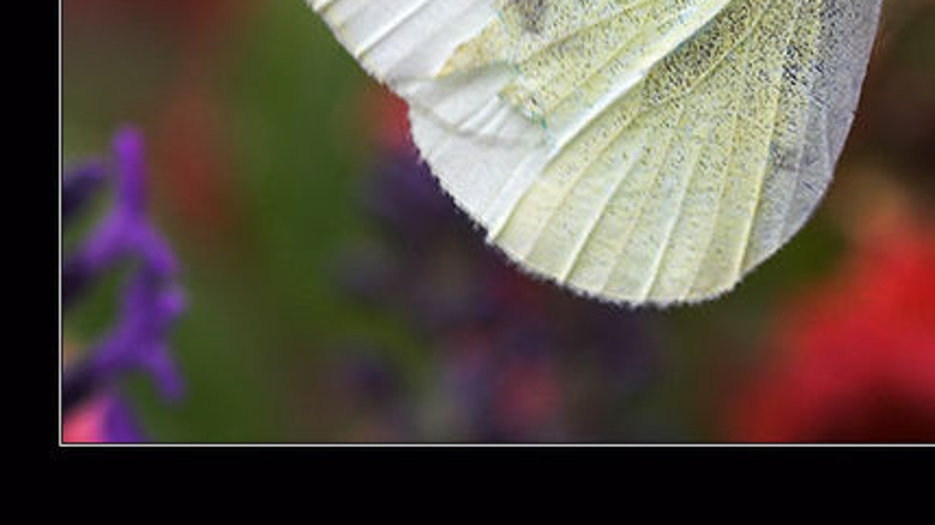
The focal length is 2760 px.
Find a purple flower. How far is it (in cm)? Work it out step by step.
Position in the image: (138, 286)
Endpoints: (118, 133), (127, 438)
Size in pixels = √((127 - 118)² + (438 - 133)²) = 305 px
Real size ≈ 1.4 cm
Distance = focal length · real size / size in pixels = 2760 · 1.4 / 305 = 12.7 cm
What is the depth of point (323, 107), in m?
0.169
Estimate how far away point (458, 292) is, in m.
0.159
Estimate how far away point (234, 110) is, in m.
0.170
